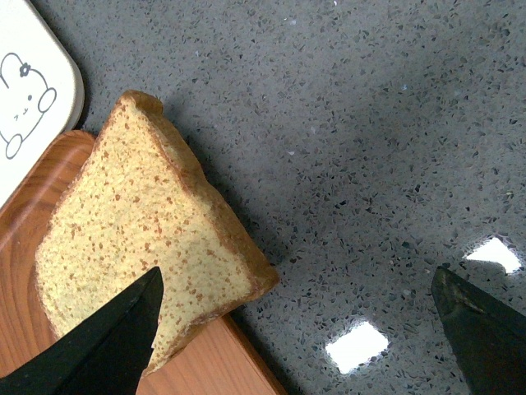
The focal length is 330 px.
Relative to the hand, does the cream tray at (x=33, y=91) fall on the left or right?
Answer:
left
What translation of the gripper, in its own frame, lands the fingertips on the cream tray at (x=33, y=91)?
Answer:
0.178 meters left, 0.020 meters up, 0.170 meters forward
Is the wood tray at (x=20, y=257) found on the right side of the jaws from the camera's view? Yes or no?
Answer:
no
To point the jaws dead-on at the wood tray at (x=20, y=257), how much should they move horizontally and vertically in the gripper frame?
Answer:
0.183 meters left, 0.082 meters down
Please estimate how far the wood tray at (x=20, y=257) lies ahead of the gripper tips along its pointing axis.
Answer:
0.105 meters
